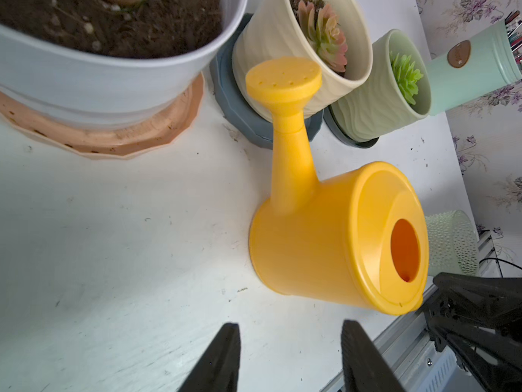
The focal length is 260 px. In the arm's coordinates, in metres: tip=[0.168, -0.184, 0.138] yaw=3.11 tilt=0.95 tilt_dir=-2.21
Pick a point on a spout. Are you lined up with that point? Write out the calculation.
Spout: at (283, 81)
Spot straight below the gripper: (185, 297)
Offset right in the image ≈ 0.008 m
Offset up in the image ≈ 0.115 m
Image right, in the arm's axes = (cos(yaw), sin(yaw)) = (cos(3.11), sin(3.11)) = (-1.000, 0.032)
Image up, in the arm's axes = (-sin(yaw), cos(yaw)) = (-0.032, -1.000)
Move = offset right × image right + offset up × image up = 0.008 × (-1.000, 0.032) + 0.115 × (-0.032, -1.000) = (-0.012, -0.115) m
Target = tip + move = (0.168, -0.184) + (-0.012, -0.115) = (0.156, -0.299) m
Distance to move = √((-0.012)² + (-0.115)²) = 0.116 m
Lined up (within 0.02 m)? 0.116 ≥ 0.02, so no
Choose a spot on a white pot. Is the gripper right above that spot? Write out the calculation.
White pot: at (271, 38)
Spot straight below the gripper: (185, 297)
Offset right in the image ≈ 0.022 m
Offset up in the image ≈ 0.178 m
Image right, in the arm's axes = (cos(yaw), sin(yaw)) = (cos(3.11), sin(3.11)) = (-1.000, 0.032)
Image up, in the arm's axes = (-sin(yaw), cos(yaw)) = (-0.032, -1.000)
Move = offset right × image right + offset up × image up = 0.022 × (-1.000, 0.032) + 0.178 × (-0.032, -1.000) = (-0.028, -0.177) m
Target = tip + move = (0.168, -0.184) + (-0.028, -0.177) = (0.140, -0.361) m
Distance to move = √((-0.028)² + (-0.177)²) = 0.179 m
Lined up (within 0.02 m)? 0.179 ≥ 0.02, so no
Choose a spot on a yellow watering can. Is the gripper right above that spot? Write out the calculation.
Yellow watering can: at (339, 243)
Spot straight below the gripper: (185, 297)
Offset right in the image ≈ 0.051 m
Offset up in the image ≈ 0.034 m
Image right, in the arm's axes = (cos(yaw), sin(yaw)) = (cos(3.11), sin(3.11)) = (-1.000, 0.032)
Image up, in the arm's axes = (-sin(yaw), cos(yaw)) = (-0.032, -1.000)
Move = offset right × image right + offset up × image up = 0.051 × (-1.000, 0.032) + 0.034 × (-0.032, -1.000) = (-0.052, -0.032) m
Target = tip + move = (0.168, -0.184) + (-0.052, -0.032) = (0.116, -0.216) m
Distance to move = √((-0.052)² + (-0.032)²) = 0.061 m
Lined up (within 0.02 m)? 0.061 ≥ 0.02, so no
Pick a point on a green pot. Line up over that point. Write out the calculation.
Green pot: at (372, 111)
Spot straight below the gripper: (185, 297)
Offset right in the image ≈ 0.173 m
Offset up in the image ≈ 0.181 m
Image right, in the arm's axes = (cos(yaw), sin(yaw)) = (cos(3.11), sin(3.11)) = (-1.000, 0.032)
Image up, in the arm's axes = (-sin(yaw), cos(yaw)) = (-0.032, -1.000)
Move = offset right × image right + offset up × image up = 0.173 × (-1.000, 0.032) + 0.181 × (-0.032, -1.000) = (-0.179, -0.175) m
Target = tip + move = (0.168, -0.184) + (-0.179, -0.175) = (-0.011, -0.359) m
Distance to move = √((-0.179)² + (-0.175)²) = 0.250 m
Lined up before the move (within 0.02 m)? 0.250 ≥ 0.02, so no
